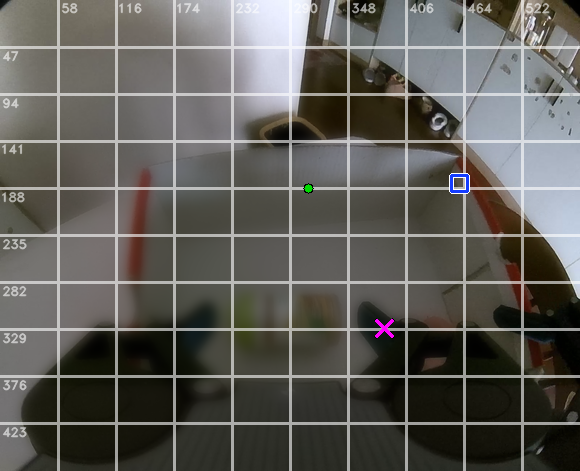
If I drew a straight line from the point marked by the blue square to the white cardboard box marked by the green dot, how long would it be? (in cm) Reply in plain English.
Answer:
13.9cm or so.
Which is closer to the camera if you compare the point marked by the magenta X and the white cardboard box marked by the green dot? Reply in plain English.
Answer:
the point marked by the magenta X
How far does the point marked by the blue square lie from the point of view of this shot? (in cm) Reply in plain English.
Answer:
Roughly 20.5cm from the viewpoint.
